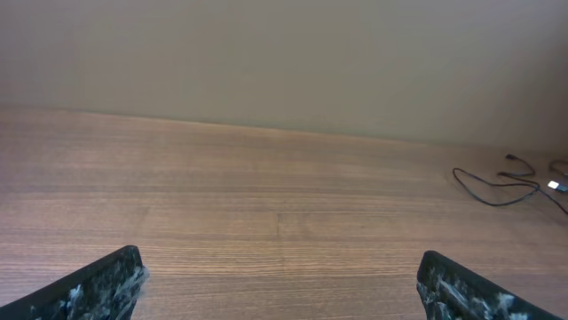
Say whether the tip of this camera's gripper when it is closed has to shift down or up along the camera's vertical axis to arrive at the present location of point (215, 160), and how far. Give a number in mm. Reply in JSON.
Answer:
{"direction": "up", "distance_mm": 34}

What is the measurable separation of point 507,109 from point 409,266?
1.982ft

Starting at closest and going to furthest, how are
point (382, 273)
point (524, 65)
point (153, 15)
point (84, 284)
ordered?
point (84, 284) → point (382, 273) → point (153, 15) → point (524, 65)

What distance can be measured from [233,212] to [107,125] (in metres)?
0.33

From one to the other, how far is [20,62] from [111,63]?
0.15 m

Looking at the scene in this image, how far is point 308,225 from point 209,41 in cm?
38.9

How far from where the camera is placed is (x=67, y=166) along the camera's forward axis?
1.330 feet

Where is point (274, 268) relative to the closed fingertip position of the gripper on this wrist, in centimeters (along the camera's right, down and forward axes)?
(-1.0, 8.3, 21.4)

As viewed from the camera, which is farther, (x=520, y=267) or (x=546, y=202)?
(x=546, y=202)

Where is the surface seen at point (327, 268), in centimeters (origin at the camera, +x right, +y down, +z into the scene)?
(4.8, 12.0, 32.2)

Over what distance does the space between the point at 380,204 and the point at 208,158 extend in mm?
289

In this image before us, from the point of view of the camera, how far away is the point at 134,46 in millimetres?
526

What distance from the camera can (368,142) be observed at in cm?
65.1

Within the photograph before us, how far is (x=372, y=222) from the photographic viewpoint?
1.328 feet

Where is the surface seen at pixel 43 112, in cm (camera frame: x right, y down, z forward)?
(-45.1, -9.0, 53.3)

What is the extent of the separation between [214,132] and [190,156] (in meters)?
0.11

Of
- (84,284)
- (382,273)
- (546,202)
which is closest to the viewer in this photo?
(84,284)

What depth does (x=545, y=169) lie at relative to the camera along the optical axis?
2.243ft

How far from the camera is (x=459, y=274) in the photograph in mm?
75

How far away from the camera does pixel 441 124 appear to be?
27.87 inches

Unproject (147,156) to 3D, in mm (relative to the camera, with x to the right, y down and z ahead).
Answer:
(-220, -8, 461)

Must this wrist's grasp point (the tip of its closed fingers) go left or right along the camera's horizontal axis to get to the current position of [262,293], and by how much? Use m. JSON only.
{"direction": "left", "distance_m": 0.021}

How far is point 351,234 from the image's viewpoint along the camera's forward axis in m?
0.38

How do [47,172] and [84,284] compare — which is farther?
[47,172]

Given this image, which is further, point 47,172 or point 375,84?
point 375,84

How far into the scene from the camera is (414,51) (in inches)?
23.78

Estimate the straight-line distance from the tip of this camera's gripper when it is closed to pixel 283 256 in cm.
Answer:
24.3
